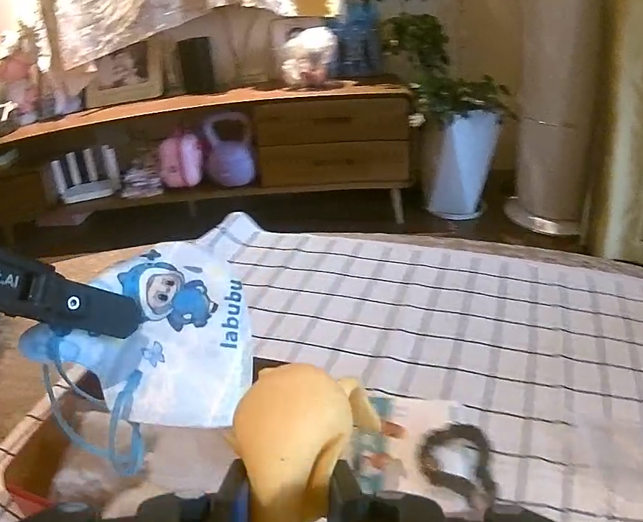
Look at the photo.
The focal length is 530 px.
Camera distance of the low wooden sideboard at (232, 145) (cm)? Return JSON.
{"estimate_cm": 179.5}

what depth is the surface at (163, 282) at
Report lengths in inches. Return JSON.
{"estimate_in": 9.9}

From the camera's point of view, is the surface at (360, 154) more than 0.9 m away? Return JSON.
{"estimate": true}

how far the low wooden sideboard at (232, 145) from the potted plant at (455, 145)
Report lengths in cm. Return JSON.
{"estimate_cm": 74.6}

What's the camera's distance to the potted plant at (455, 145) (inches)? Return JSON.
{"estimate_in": 68.4}

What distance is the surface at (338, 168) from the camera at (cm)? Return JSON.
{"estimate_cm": 179.4}

